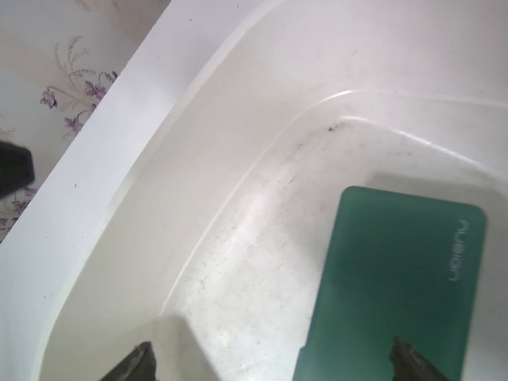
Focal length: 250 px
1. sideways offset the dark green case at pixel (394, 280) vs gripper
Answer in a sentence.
The sideways correction needed to align the end effector with the dark green case at pixel (394, 280) is 5.8 cm right.
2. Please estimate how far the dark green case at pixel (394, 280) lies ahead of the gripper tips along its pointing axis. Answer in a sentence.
The forward offset of the dark green case at pixel (394, 280) from the gripper's fingertips along the approach axis is 3.6 cm.
